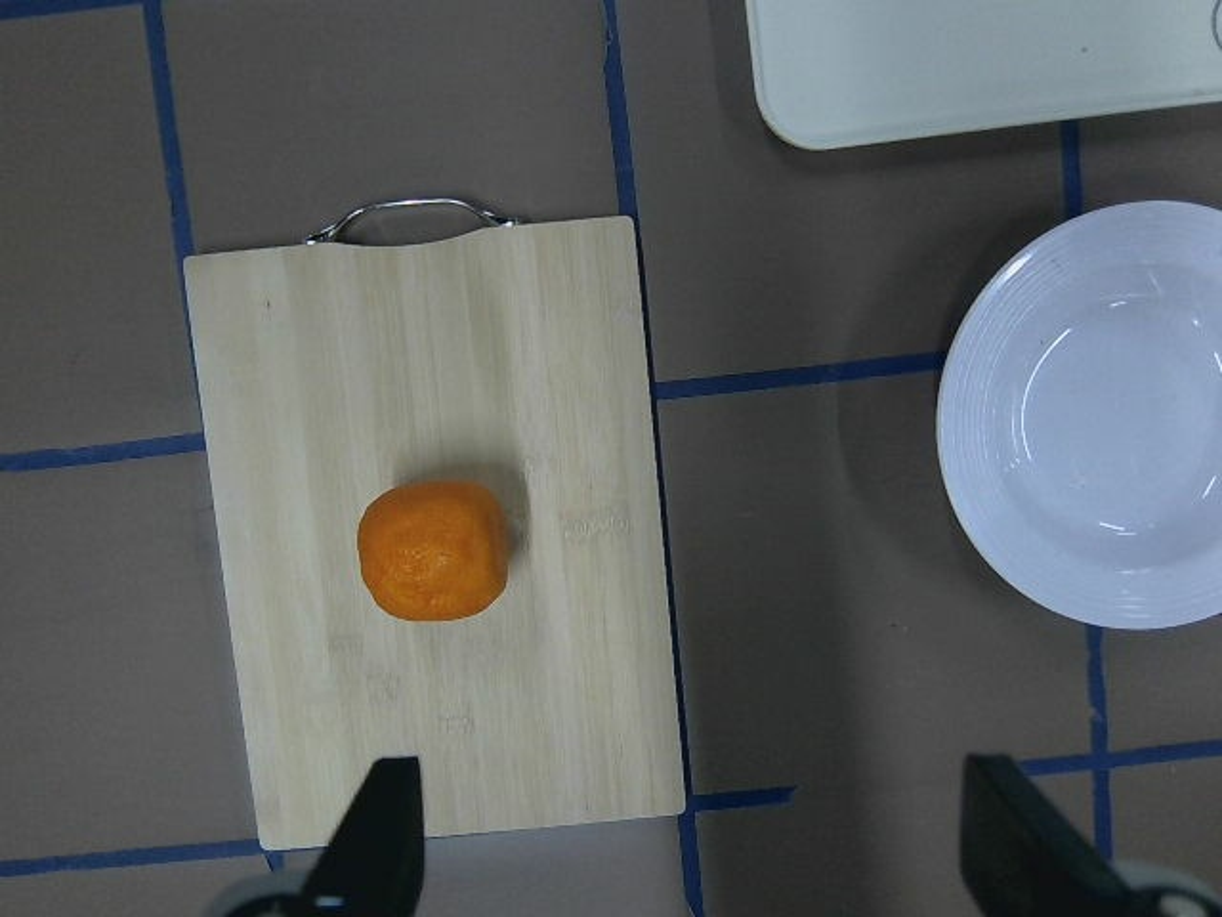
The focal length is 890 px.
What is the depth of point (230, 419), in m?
0.484
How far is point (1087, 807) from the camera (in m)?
0.509
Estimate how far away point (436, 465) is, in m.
0.484
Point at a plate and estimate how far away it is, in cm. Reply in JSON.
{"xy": [1079, 396], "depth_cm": 47.9}
